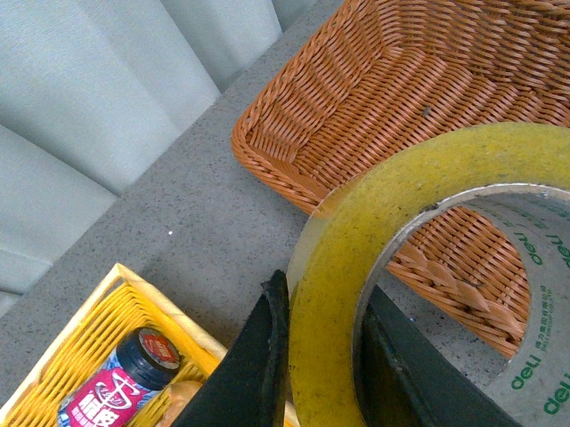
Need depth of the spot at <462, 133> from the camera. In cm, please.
7.9 centimeters, roughly.
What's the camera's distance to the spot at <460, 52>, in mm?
Its depth is about 317 millimeters.
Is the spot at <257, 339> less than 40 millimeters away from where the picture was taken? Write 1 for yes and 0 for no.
0
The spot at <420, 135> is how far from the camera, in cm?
Around 30.8 centimeters.
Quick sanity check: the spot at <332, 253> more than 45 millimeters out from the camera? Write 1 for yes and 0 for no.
1
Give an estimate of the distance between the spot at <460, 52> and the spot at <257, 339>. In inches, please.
Around 13.5 inches, point to point.
